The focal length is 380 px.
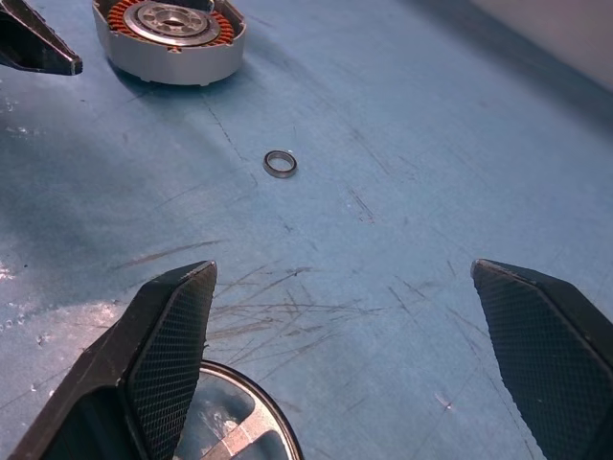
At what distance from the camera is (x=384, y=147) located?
0.265 meters

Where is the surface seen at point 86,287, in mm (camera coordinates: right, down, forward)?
(-89, 23, 156)

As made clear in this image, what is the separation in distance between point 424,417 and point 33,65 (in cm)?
18.9

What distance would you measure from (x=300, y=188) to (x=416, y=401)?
12.4 cm

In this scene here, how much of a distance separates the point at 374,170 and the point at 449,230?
0.199 ft

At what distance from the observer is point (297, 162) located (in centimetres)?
22.9

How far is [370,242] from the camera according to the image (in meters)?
0.208

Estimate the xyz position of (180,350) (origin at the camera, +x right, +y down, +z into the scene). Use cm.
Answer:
(-2.5, 2.4, 7.7)

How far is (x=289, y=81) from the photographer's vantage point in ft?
0.938

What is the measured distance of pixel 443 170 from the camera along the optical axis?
0.266m

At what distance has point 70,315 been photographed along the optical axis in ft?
0.485

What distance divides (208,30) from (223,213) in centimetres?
13.5

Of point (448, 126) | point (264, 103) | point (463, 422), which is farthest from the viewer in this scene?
point (448, 126)

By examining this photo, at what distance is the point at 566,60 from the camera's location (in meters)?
0.450

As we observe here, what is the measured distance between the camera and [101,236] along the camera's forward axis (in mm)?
171

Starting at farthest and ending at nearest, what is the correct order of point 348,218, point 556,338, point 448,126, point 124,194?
point 448,126
point 348,218
point 124,194
point 556,338

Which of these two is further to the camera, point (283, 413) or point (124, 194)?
point (124, 194)

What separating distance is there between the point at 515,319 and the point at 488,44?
0.447 m

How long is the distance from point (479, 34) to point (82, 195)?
1.512 feet

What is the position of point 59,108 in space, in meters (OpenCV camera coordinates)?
(-0.138, -0.070, 0.214)

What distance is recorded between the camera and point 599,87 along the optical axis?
0.431 meters

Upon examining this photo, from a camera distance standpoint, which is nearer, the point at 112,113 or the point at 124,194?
the point at 124,194

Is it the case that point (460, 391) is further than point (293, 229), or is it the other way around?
point (293, 229)
